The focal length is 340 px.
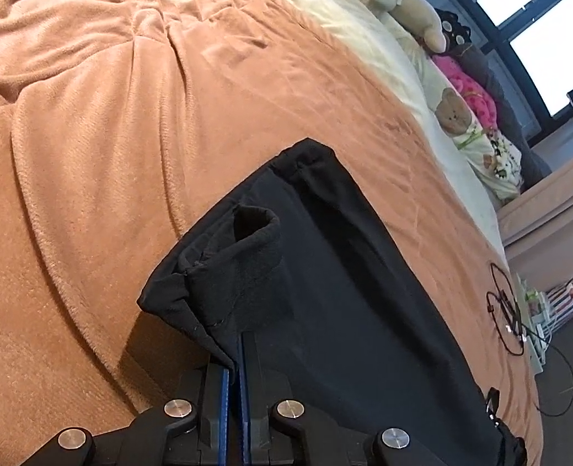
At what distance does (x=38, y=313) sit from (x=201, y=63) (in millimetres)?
246

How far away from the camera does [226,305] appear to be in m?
0.127

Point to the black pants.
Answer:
[337,289]

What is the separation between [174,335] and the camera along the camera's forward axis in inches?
6.31

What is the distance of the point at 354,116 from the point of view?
0.472 m

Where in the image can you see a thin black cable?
[508,311]

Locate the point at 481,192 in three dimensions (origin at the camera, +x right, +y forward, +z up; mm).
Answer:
(741, 1127, 155)

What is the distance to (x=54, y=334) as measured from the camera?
0.383 ft

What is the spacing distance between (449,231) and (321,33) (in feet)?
1.397

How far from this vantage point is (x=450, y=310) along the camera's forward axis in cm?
39.5

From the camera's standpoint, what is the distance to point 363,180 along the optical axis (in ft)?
1.242

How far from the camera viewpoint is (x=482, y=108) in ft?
4.208

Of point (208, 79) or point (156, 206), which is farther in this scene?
point (208, 79)

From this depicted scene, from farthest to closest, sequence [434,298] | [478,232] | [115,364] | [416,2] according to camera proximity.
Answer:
[416,2]
[478,232]
[434,298]
[115,364]

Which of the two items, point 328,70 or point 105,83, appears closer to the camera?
point 105,83

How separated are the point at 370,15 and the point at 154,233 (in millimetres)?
1073

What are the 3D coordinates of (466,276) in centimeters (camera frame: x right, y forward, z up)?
(29.3, 49.4, -6.4)

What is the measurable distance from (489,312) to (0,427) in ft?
2.157

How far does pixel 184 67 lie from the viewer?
250 mm
